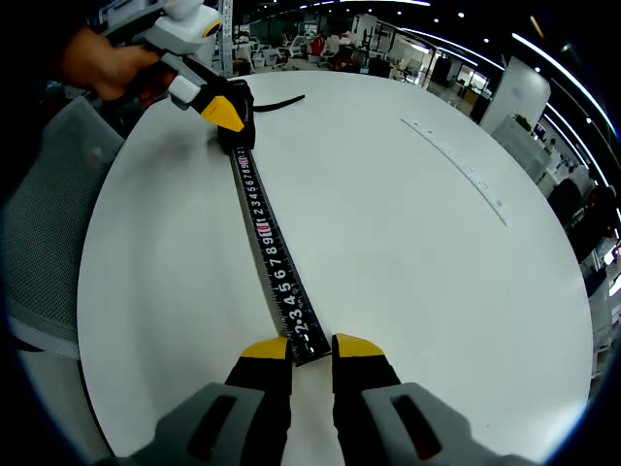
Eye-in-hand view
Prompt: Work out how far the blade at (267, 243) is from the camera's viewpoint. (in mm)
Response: 146 mm

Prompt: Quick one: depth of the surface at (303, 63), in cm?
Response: 354.4 cm

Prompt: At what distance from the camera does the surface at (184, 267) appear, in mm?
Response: 141 mm

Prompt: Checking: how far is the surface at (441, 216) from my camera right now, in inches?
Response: 8.1 in

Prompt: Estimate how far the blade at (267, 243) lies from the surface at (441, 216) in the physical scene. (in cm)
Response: 19.4 cm

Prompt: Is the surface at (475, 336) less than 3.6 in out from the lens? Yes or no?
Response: No

